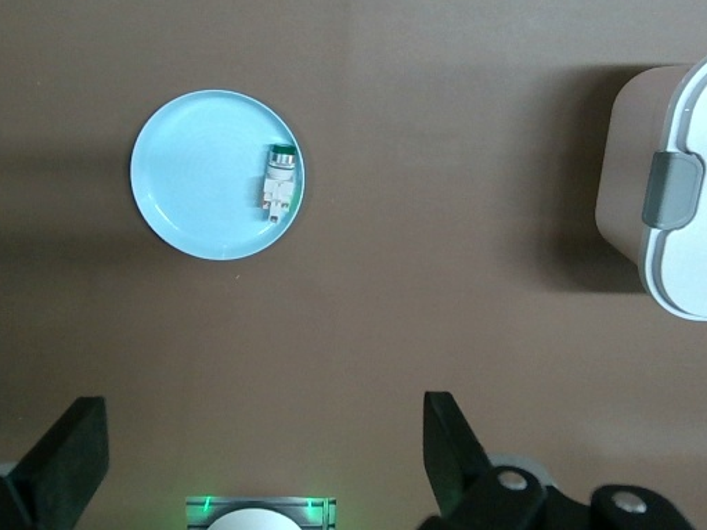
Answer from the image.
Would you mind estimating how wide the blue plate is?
Around 18.7 cm
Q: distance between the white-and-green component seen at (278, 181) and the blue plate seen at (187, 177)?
Around 10.5 cm
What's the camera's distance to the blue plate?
Around 58.4 cm
